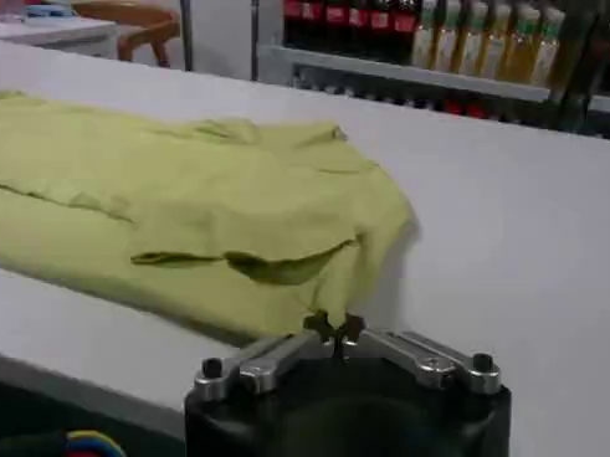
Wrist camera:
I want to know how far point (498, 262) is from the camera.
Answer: 31.6 cm.
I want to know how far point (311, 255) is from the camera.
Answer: 29.7 cm.
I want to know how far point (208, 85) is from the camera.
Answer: 67.8 cm.
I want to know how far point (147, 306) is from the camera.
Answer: 25.8 cm.
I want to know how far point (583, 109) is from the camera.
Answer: 112.4 cm.
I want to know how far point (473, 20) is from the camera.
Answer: 118.6 cm.
